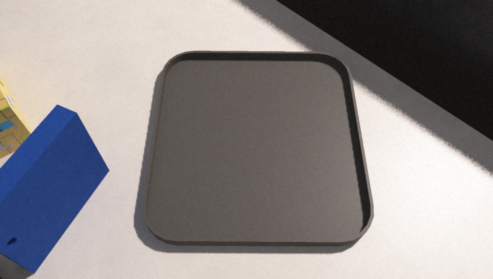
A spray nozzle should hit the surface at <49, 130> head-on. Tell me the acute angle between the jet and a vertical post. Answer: approximately 0 degrees
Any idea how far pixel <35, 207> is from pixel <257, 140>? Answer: approximately 25.9 cm
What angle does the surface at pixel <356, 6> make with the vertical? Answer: approximately 0 degrees
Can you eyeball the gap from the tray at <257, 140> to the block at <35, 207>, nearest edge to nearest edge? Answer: approximately 4.9 cm
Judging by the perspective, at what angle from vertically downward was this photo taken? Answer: approximately 32 degrees
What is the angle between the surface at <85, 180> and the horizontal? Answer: approximately 90 degrees
